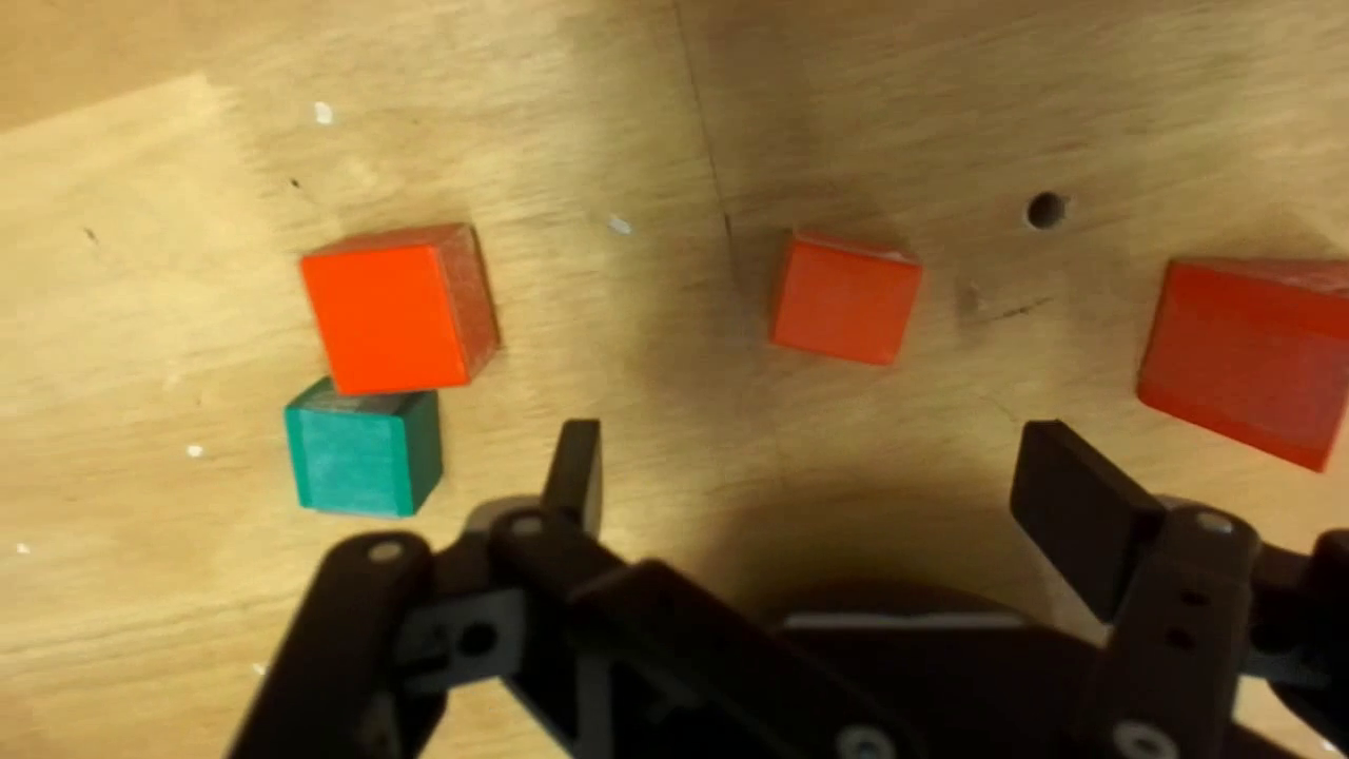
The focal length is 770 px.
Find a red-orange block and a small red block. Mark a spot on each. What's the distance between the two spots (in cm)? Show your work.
Red-orange block: at (390, 320), depth: about 19.4 cm
Small red block: at (846, 298), depth: about 19.2 cm
Offset in the image plane: about 11.4 cm
Depth offset = 19.4 - 19.2 = 0.2 cm
Distance = sqrt(offset in the image plane^2 + depth offset^2) = sqrt(11.4^2 + 0.2^2) = 11.4 cm
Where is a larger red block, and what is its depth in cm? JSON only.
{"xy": [1249, 359], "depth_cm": 18.3}
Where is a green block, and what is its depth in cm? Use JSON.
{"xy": [358, 454], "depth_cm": 21.3}
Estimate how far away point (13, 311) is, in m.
0.233
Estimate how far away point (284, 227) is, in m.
0.216
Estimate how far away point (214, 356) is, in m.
0.233
